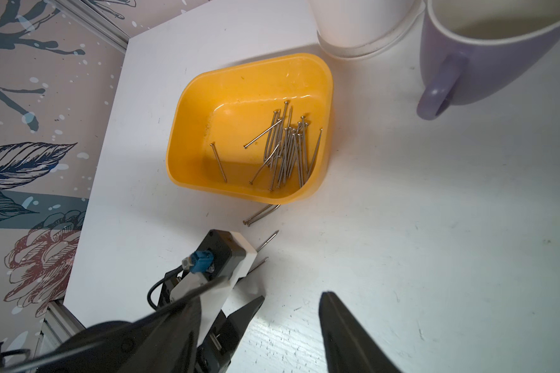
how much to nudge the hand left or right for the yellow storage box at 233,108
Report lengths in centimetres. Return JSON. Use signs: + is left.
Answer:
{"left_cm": 4.6}
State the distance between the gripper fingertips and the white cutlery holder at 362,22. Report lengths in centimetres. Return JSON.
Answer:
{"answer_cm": 26.4}
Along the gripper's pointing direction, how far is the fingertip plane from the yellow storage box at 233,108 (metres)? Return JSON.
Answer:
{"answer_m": 0.315}
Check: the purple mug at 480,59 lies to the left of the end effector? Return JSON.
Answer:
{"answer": false}
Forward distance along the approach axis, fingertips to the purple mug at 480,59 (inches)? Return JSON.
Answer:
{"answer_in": 3.9}
